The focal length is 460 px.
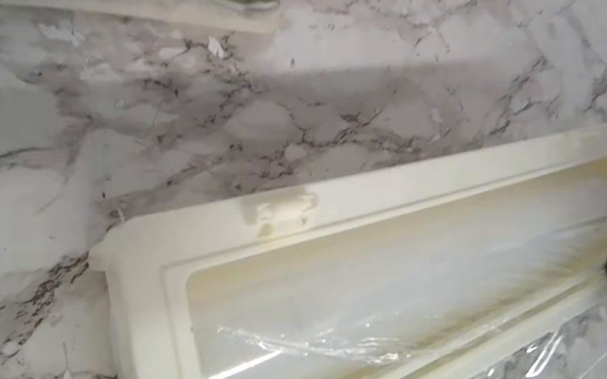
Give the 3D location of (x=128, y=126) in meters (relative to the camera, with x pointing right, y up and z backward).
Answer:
(-0.090, 0.030, -0.223)

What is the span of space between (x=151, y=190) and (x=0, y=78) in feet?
0.282

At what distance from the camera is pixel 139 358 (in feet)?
0.457

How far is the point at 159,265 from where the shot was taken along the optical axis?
5.78 inches

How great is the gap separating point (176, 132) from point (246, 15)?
80 millimetres

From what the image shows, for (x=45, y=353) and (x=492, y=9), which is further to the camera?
(x=492, y=9)

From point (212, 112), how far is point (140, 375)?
0.485ft

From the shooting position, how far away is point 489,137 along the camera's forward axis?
1.317 ft

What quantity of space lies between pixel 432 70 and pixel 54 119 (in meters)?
0.283

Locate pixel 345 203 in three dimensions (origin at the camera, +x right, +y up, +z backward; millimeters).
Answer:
(16, -5, -198)

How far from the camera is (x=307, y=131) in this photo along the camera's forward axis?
292mm

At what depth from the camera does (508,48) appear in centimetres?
44.4

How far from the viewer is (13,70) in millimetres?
194

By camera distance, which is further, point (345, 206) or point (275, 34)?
point (275, 34)

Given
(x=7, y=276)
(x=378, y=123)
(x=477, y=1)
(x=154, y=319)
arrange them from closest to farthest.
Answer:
(x=154, y=319)
(x=7, y=276)
(x=378, y=123)
(x=477, y=1)

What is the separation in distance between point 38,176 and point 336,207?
13.4 cm

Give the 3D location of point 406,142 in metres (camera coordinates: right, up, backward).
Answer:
(0.071, 0.033, -0.343)

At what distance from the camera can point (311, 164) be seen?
289 mm

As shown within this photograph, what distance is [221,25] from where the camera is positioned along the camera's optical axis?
0.837ft

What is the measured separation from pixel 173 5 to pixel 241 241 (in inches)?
5.42

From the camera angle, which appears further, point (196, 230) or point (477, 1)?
point (477, 1)

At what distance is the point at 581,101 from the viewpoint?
502mm

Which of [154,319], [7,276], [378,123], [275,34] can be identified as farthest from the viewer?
[378,123]
